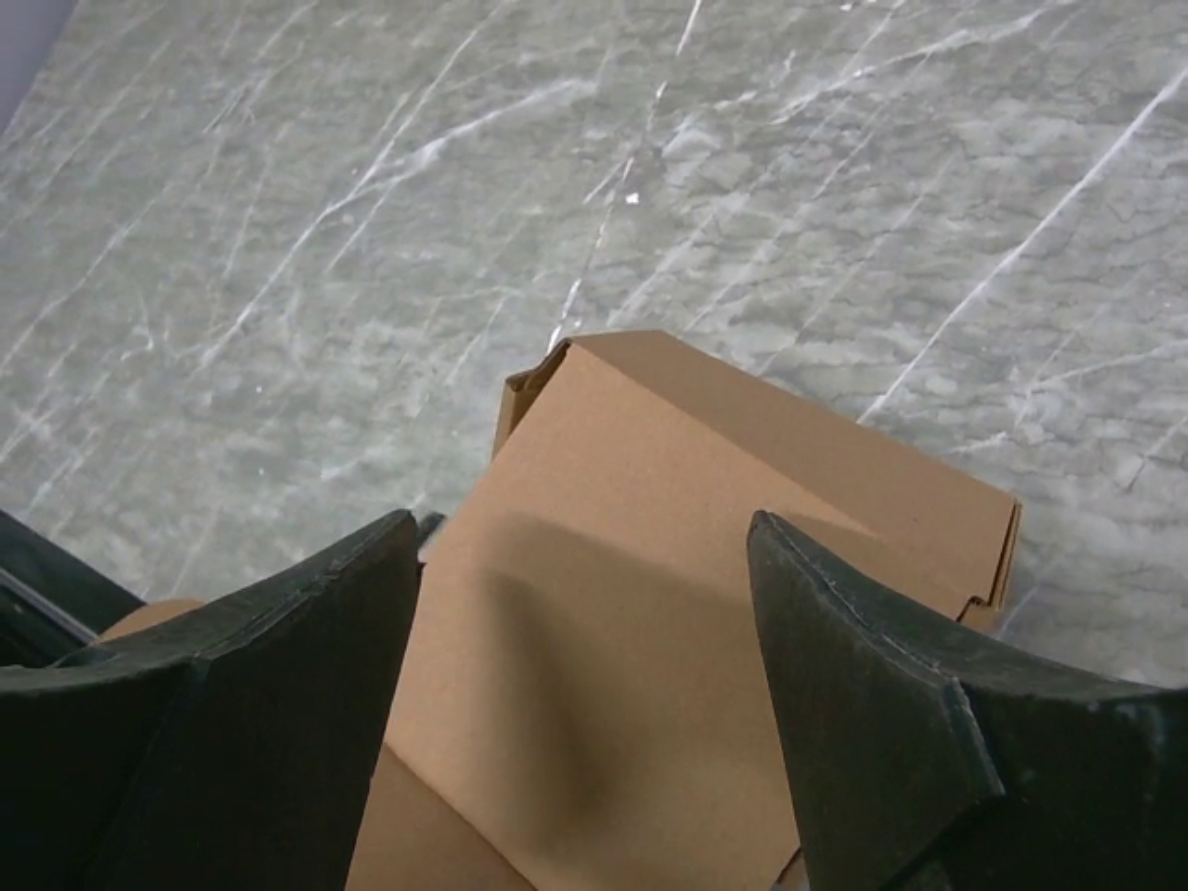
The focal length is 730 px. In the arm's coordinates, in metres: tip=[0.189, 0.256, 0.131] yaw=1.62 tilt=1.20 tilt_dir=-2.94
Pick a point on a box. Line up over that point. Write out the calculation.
Box: at (583, 743)
Where the gripper would land: (600, 539)
Gap right in the image ≈ -0.006 m
Gap up in the image ≈ -0.042 m
Image right, in the arm's axes = (cos(yaw), sin(yaw)) = (cos(1.62), sin(1.62)) = (-0.049, 0.999)
Image up, in the arm's axes = (-sin(yaw), cos(yaw)) = (-0.999, -0.049)
Move = gap right × image right + gap up × image up = -0.006 × (-0.049, 0.999) + (-0.042) × (-0.999, -0.049) = (0.042, -0.004) m
New position = tip + move = (0.189, 0.256) + (0.042, -0.004) = (0.231, 0.252) m
Length of the move = √(0.042² + (-0.004)²) = 0.042 m
Lined up to begin with (within 0.02 m)? 0.042 ≥ 0.02, so no
